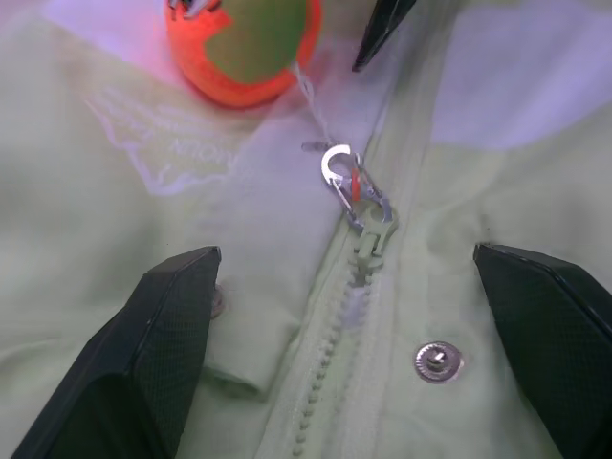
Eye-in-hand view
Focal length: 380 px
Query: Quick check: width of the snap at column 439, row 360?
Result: 1.1 centimeters.
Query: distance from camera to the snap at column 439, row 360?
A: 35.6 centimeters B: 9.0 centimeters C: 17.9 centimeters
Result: B
